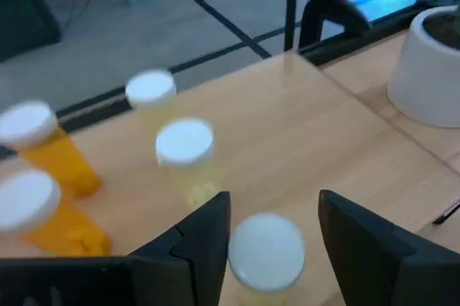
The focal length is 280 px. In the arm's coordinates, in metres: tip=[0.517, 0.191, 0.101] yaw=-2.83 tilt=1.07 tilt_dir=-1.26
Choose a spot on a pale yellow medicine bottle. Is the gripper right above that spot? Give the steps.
Pale yellow medicine bottle: at (184, 140)
Going straight down, the gripper lands at: (267, 257)
Error right in the picture ≈ -0.039 m
Error up in the picture ≈ 0.029 m
Picture right, in the arm's axes = (cos(yaw), sin(yaw)) = (cos(-2.83), sin(-2.83)) = (-0.952, -0.307)
Picture up, in the arm's axes = (-sin(yaw), cos(yaw)) = (0.307, -0.952)
Move = error right × picture right + error up × picture up = -0.039 × (-0.952, -0.307) + 0.029 × (0.307, -0.952) = (0.046, -0.016) m
New position = tip + move = (0.517, 0.191) + (0.046, -0.016) = (0.563, 0.175) m
Length of the move = √(0.046² + (-0.016)²) = 0.049 m
Lined up (within 0.02 m)? 0.049 ≥ 0.02, so no
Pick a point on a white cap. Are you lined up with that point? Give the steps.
White cap: at (266, 240)
Going straight down, the gripper lands at: (267, 257)
Error right in the picture ≈ -0.004 m
Error up in the picture ≈ -0.019 m, ignoring height (the point only appears above the landing spot because of the viewpoint)
Picture right, in the arm's axes = (cos(yaw), sin(yaw)) = (cos(-2.83), sin(-2.83)) = (-0.952, -0.307)
Picture up, in the arm's axes = (-sin(yaw), cos(yaw)) = (0.307, -0.952)
Move = error right × picture right + error up × picture up = -0.004 × (-0.952, -0.307) + (-0.019) × (0.307, -0.952) = (-0.002, 0.019) m
New position = tip + move = (0.517, 0.191) + (-0.002, 0.019) = (0.515, 0.210) m
Length of the move = √((-0.002)² + 0.019²) = 0.019 m
Lined up (within 0.02 m)? 0.019 < 0.02, so yes
